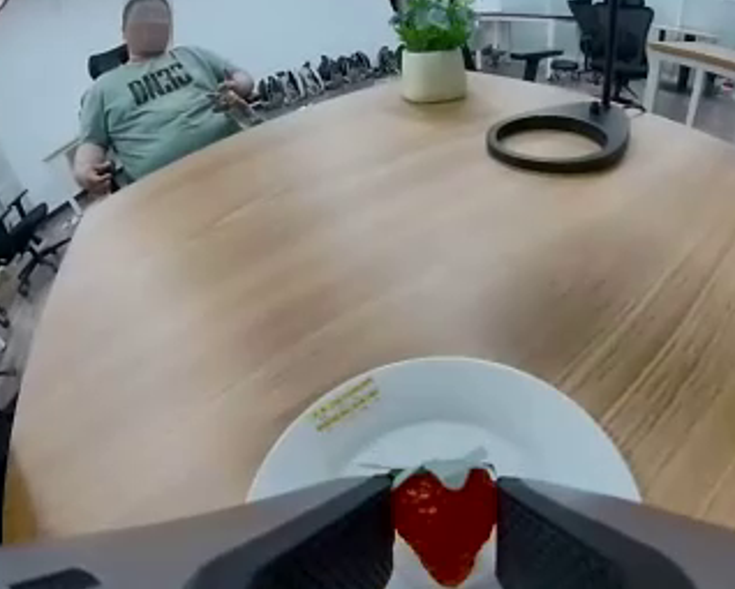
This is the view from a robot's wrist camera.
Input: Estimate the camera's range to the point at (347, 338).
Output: approx. 19.5 centimeters
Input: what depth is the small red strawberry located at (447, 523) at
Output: approx. 9.6 centimeters
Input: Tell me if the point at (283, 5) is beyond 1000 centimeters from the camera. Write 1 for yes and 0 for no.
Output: 0
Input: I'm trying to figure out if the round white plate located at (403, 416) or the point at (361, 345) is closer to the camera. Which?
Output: the round white plate located at (403, 416)
